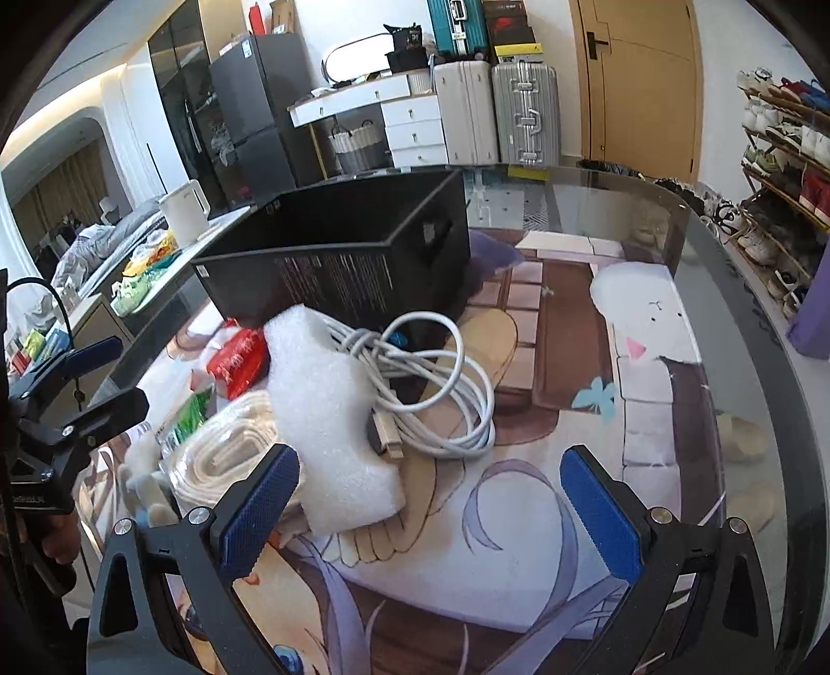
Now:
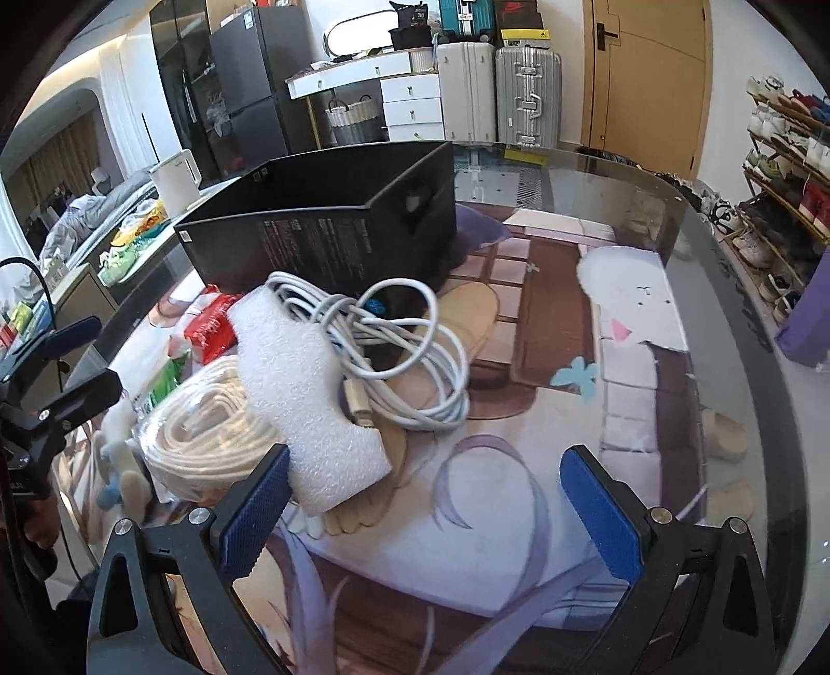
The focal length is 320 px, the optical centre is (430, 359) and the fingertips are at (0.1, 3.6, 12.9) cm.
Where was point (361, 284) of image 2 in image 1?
[383, 318]
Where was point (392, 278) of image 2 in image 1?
[414, 311]
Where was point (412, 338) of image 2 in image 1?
[436, 369]
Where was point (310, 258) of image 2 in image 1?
[332, 294]
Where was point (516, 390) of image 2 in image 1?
[538, 414]
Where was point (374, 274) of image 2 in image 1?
[395, 308]
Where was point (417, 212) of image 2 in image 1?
[434, 244]
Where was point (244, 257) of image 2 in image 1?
[263, 291]
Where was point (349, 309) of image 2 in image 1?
[374, 344]
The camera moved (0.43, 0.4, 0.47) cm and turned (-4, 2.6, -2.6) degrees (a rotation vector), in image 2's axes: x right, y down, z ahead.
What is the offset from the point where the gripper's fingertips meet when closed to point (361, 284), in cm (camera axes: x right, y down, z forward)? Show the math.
Match in image 1: (383, 318)
Lens distortion: small
Without the rotation = (383, 318) rotated by (4, -2.6, 2.6) degrees = (370, 292)
Disparity in x = 370 - 361 = 9 px, too small to triangulate
Estimated depth ≈ 15.0 cm
Right of the camera ≈ -3.4 cm
Down from the camera ≈ -3.7 cm
Offset = (right, down, depth) - fingertips = (-3.4, -3.7, 15.0) - (0.1, 3.6, 12.9) = (-3.5, -7.3, 2.1) cm
Is that point where the fingertips would close? no
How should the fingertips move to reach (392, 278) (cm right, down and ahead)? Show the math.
Match in image 1: (414, 311)
Lens distortion: small
Without the rotation = (414, 311) rotated by (4, -2.6, 2.6) degrees = (402, 287)
Disparity in x = 402 - 392 = 10 px
Pixels from centre = 402 - 430 = -28 px
Depth = (focal length * move right - pixels from centre * move ahead) / disparity = (320 * 0.43 - (-28) * 0.47) / 10 = (137.6 - (-13.16)) / 10 = 150.76 / 10 = 15.1 cm
Right of the camera ≈ -1.8 cm
Down from the camera ≈ -4.0 cm
Offset = (right, down, depth) - fingertips = (-1.8, -4.0, 15.1) - (0.1, 3.6, 12.9) = (-1.9, -7.6, 2.2) cm
Is that point where the fingertips would close? no
